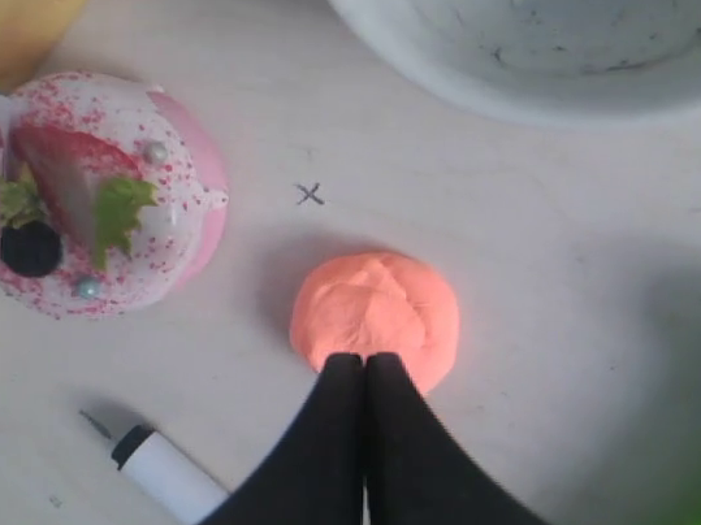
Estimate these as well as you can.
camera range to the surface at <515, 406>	18.7 centimeters
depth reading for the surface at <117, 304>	17.1 centimeters
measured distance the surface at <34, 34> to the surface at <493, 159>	14.0 centimeters
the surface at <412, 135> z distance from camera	18.2 centimeters
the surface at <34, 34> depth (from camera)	19.0 centimeters
